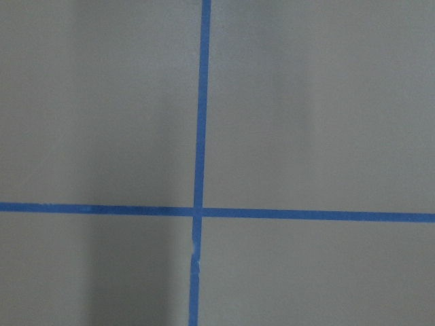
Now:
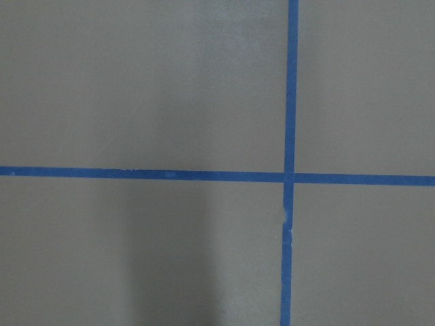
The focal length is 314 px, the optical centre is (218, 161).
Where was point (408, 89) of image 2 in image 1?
[303, 134]
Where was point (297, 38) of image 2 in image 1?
[206, 86]
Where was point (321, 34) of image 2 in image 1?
[227, 84]
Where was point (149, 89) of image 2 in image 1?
[69, 128]
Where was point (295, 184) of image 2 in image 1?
[203, 218]
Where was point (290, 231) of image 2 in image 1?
[198, 262]
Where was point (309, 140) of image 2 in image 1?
[216, 177]
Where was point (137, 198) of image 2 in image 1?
[53, 231]
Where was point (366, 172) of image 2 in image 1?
[267, 207]
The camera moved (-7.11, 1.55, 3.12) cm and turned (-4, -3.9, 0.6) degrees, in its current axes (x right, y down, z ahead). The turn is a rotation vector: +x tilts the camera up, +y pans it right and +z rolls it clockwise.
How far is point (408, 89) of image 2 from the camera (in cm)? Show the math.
Match in image 1: (303, 134)
Lens distortion: small
Without the rotation = (303, 134) rotated by (4, 3.9, -0.6) degrees = (327, 110)
Parallax in x = 327 − 408 = -81 px
Pixels from centre = 327 − 218 = 109 px
Depth = (focal length × move right − pixels from centre × move ahead) / parallax = (314 × (-7.11) − 109 × 3.12) / (-81) = (-2232.54 − 340.08) / (-81) = -2572.62 / (-81) = 31.8 cm
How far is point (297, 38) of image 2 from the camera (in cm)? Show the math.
Match in image 1: (206, 86)
Lens distortion: small
Without the rotation = (206, 86) rotated by (4, 3.9, -0.6) degrees = (226, 62)
Parallax in x = 226 − 297 = -71 px
Pixels from centre = 226 − 218 = 8 px
Depth = (focal length × move right − pixels from centre × move ahead) / parallax = (314 × (-7.11) − 8 × 3.12) / (-71) = (-2232.54 − 24.96) / (-71) = -2257.5 / (-71) = 31.8 cm
